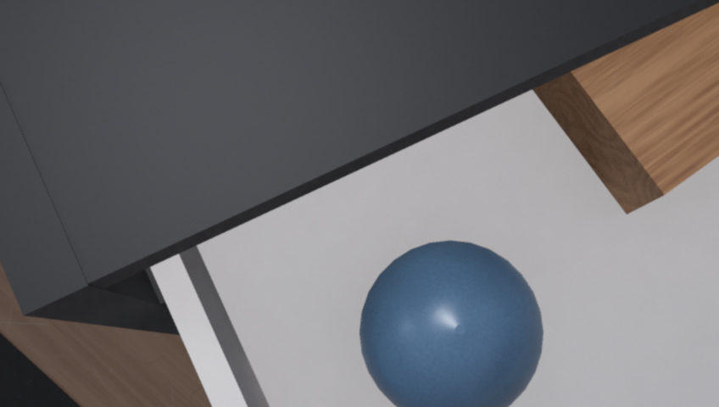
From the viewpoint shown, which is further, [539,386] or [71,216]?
[539,386]

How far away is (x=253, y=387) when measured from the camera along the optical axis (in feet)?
0.948

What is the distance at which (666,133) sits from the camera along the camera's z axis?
28.4 centimetres

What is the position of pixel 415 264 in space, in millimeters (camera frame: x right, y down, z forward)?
(15, 16, 276)

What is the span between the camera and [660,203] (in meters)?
0.321

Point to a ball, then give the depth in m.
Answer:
(451, 328), 0.263 m

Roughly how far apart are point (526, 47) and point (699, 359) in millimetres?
131

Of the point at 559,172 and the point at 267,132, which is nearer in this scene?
the point at 267,132

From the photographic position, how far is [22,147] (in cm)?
23.4

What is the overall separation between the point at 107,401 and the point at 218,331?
441mm

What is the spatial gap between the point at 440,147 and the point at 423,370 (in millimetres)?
85

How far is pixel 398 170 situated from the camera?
1.056 ft

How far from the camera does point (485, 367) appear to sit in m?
0.264

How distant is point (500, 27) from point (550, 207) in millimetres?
95

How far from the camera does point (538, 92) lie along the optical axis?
322 mm

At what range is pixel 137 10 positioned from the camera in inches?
9.42

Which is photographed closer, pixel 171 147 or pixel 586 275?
pixel 171 147

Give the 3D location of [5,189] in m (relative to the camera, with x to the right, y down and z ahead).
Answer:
(-0.081, -0.003, 0.232)
